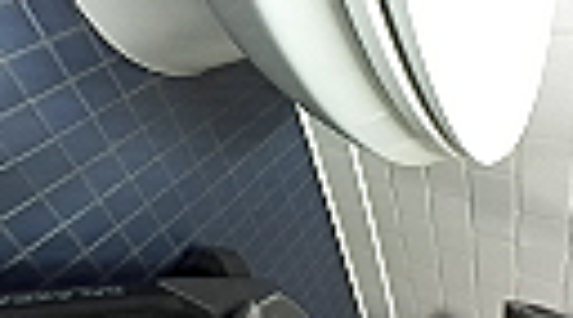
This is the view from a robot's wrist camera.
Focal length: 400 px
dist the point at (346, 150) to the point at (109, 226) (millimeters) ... 462
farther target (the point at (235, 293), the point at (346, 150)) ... point at (346, 150)
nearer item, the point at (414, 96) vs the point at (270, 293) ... point at (414, 96)
